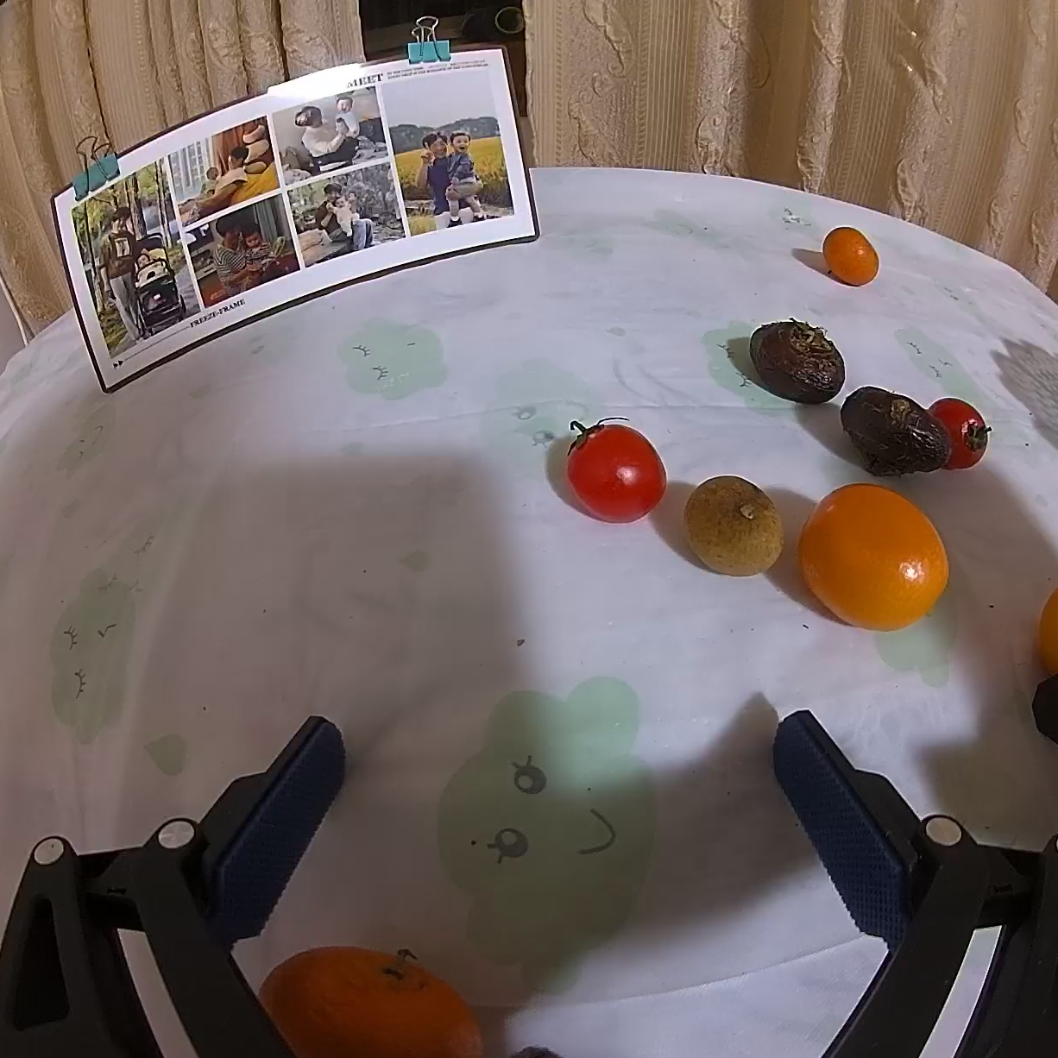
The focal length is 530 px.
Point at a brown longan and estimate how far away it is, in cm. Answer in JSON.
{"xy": [733, 525], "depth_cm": 12.5}
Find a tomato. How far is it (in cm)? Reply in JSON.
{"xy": [617, 473], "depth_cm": 13.6}
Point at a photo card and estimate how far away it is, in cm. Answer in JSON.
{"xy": [296, 208], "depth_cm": 22.3}
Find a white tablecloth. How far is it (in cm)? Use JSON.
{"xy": [305, 519], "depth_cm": 15.2}
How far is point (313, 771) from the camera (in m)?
0.09
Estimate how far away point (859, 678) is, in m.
0.12
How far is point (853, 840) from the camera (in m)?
0.07
